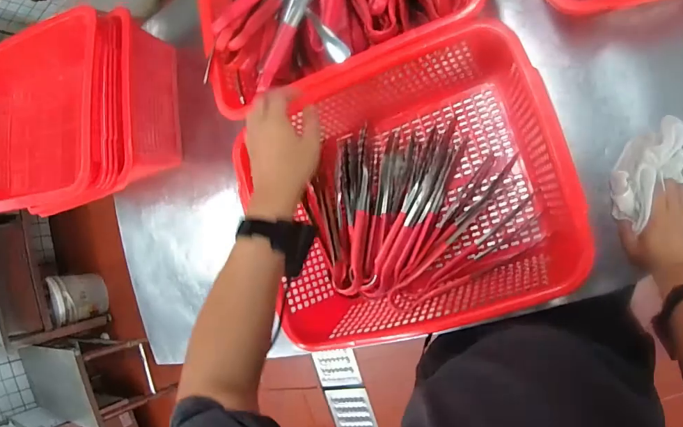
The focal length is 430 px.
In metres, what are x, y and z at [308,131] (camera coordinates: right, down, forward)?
(-0.039, -0.094, 0.489)

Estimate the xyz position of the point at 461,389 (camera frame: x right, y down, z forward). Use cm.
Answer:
(12.2, 18.6, 41.1)

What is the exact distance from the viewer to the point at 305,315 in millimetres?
632

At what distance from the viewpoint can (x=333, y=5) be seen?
573mm

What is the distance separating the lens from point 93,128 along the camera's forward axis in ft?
2.097

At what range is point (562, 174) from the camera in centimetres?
43.3

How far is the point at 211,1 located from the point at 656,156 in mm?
723

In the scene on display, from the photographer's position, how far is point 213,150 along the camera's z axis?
810mm

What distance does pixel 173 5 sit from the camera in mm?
864

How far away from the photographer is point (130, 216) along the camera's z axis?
95.0 cm

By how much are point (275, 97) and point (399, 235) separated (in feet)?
0.823

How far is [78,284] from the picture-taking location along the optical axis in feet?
7.519

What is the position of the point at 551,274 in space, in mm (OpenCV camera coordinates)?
(251, 77, 471)

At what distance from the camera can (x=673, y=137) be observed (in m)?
0.432
